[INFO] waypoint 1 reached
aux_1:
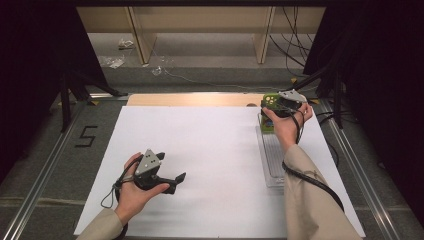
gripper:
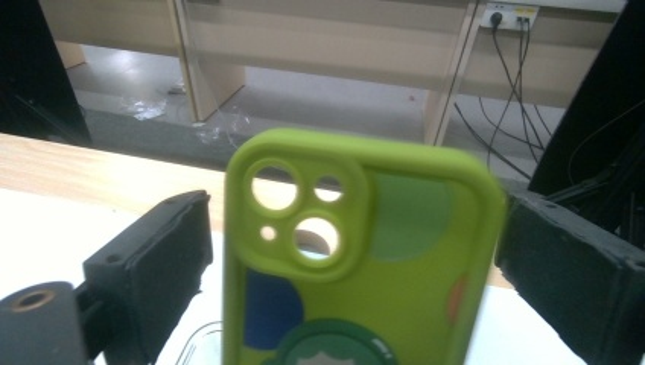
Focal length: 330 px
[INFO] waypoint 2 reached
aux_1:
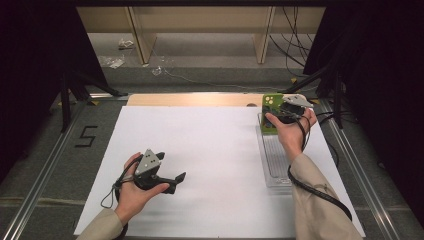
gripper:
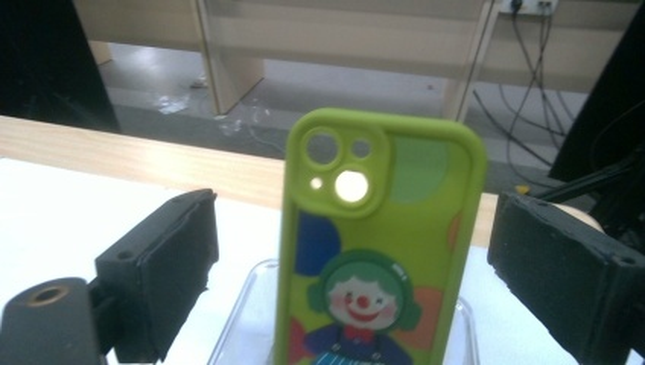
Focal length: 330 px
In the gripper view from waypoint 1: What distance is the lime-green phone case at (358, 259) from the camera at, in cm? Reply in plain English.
The distance from the camera to the lime-green phone case at (358, 259) is 8.3 cm.
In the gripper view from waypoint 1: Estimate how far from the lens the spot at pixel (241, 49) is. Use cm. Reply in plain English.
The depth at the spot at pixel (241, 49) is 143.1 cm.
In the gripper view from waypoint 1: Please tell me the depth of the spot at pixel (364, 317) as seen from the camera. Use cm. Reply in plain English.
Relative to the camera, the spot at pixel (364, 317) sits at a depth of 8.8 cm.
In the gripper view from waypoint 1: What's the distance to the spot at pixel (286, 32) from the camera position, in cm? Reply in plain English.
Measured from the camera, the spot at pixel (286, 32) is 134.7 cm away.
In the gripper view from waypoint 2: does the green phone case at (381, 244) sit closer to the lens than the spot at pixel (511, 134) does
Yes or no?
Yes.
